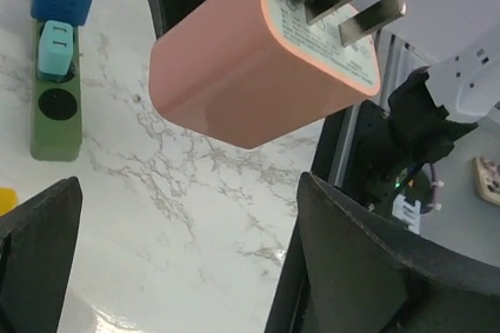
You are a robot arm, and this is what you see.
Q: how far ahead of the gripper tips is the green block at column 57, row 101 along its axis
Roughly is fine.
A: 23 cm
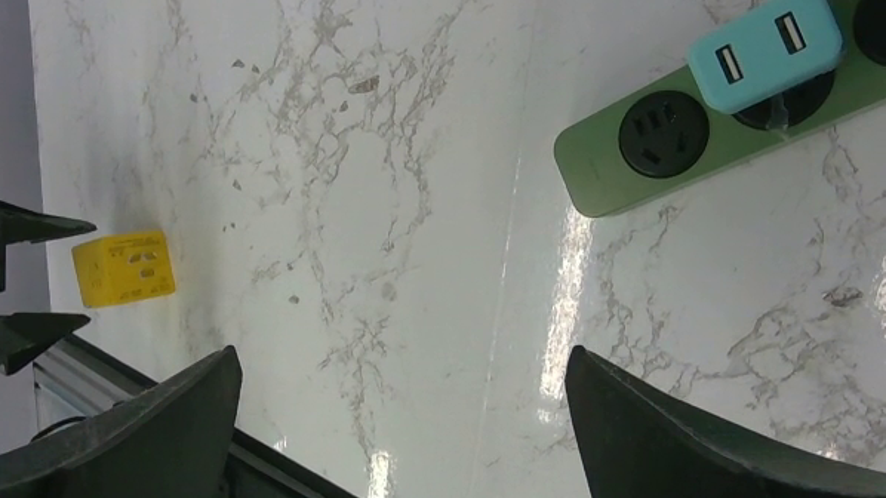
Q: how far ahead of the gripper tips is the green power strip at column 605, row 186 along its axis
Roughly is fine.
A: 13 cm
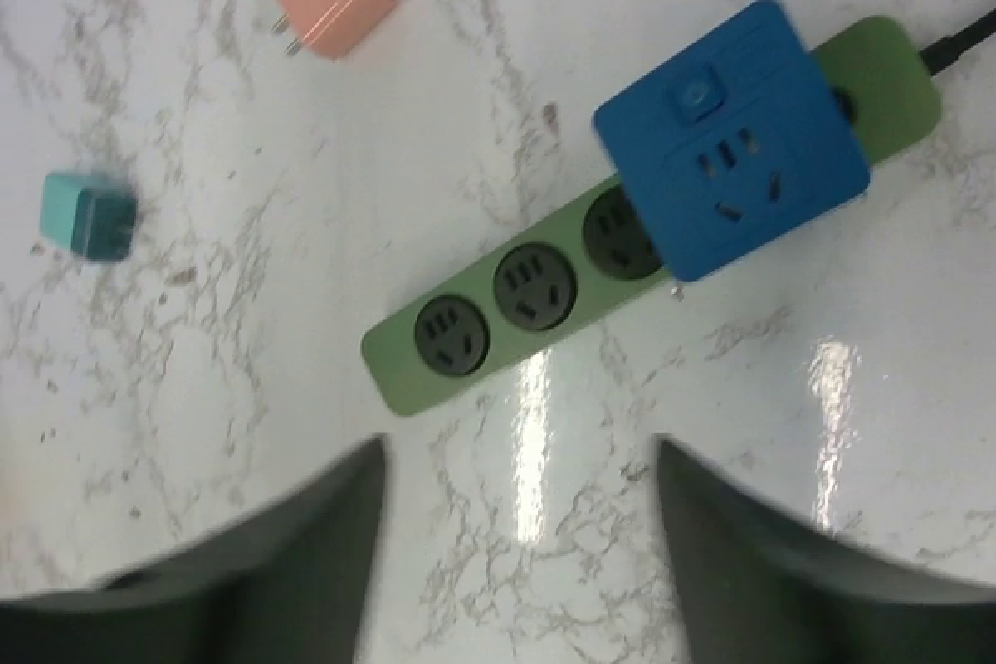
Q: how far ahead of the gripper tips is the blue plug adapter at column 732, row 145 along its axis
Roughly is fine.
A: 8 cm
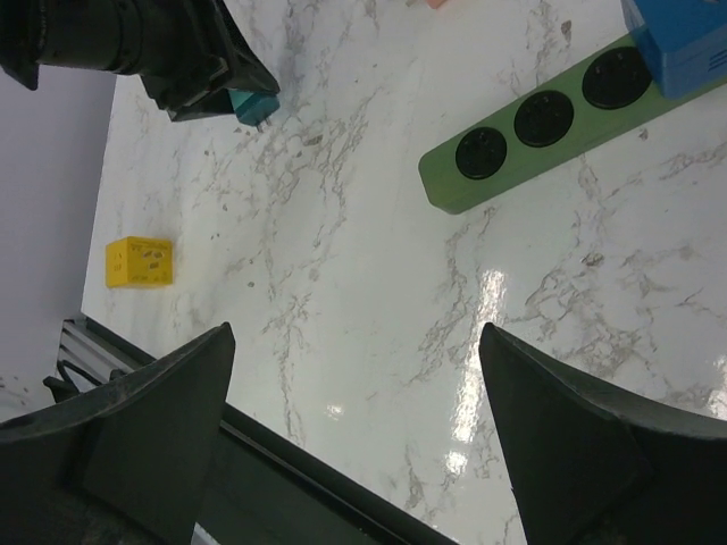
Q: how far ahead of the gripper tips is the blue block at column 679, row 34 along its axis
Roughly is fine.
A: 12 cm
